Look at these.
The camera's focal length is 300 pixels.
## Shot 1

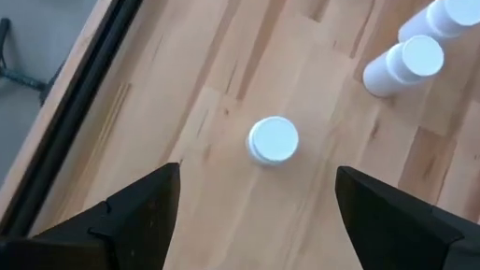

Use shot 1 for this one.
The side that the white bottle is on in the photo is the right.
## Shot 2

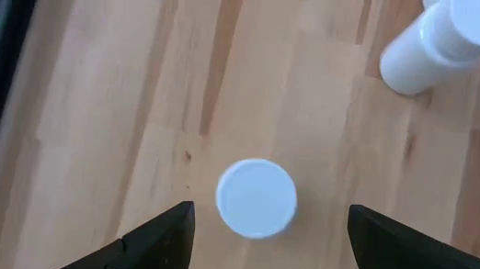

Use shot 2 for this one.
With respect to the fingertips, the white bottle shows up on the right side of the frame.
